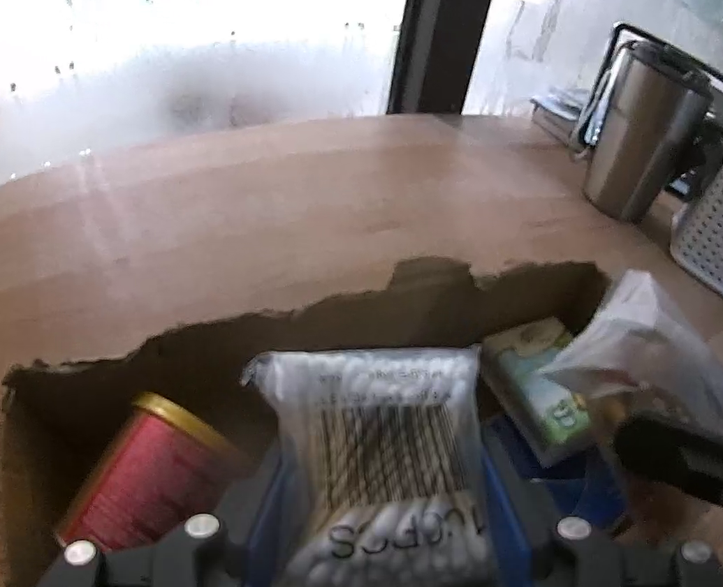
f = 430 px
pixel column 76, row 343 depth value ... 20.5 centimetres
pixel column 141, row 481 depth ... 10.9 centimetres
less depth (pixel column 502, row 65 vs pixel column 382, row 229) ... pixel column 382, row 229
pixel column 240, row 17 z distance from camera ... 35.7 centimetres
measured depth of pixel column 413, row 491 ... 10.0 centimetres
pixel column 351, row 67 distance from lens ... 44.8 centimetres
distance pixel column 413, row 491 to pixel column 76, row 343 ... 20.6 centimetres
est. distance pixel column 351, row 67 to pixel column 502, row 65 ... 18.2 centimetres
